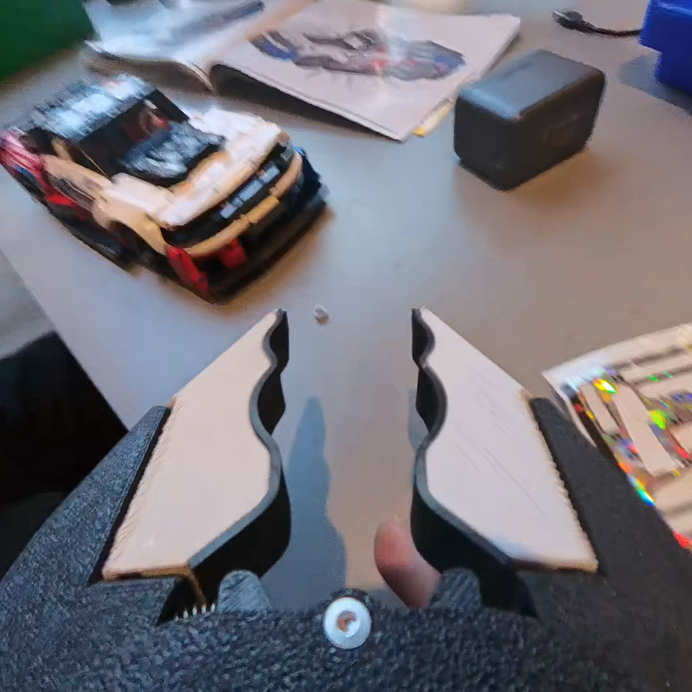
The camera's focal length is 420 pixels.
Prompt: Quick one: depth of the surface at [646, 204]? In inches, please. A rough figure will do. Just the number.
Response: 10

Prompt: Quick one: depth of the surface at [83, 124]? In inches, please. A rough figure will do. Just the number.
Response: 12

Prompt: Quick one: depth of the surface at [324, 37]? In inches, please. A rough figure will do. Just the number.
Response: 18

Prompt: Quick one: depth of the surface at [485, 338]? In inches, please. A rough figure will do. Just the number.
Response: 9

